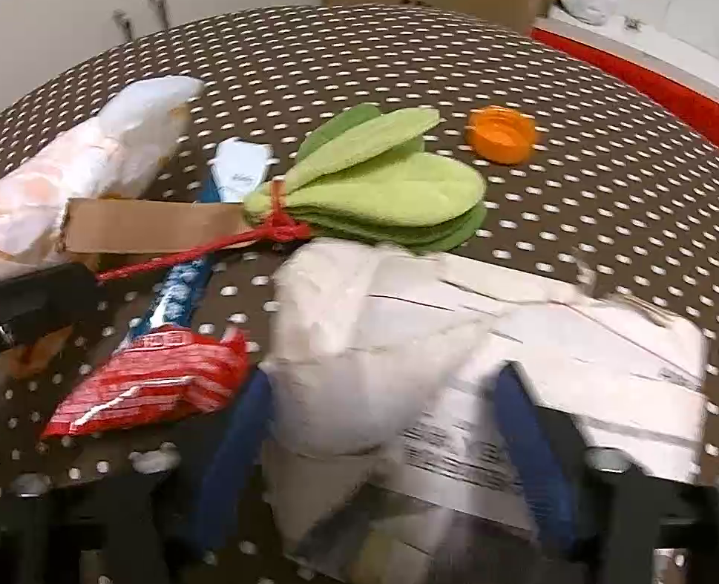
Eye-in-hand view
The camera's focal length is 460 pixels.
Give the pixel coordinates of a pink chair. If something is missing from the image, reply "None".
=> None
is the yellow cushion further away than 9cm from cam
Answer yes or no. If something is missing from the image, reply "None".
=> None
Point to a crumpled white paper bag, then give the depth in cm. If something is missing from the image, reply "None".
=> [455, 363], 11.4cm
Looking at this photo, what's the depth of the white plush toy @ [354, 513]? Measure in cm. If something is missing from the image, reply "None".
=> None
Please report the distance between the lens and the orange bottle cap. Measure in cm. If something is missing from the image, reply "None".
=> 18.7
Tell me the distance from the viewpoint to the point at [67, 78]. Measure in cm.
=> 24.5
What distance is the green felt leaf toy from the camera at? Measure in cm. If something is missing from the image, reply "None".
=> 15.0
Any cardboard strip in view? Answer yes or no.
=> Yes
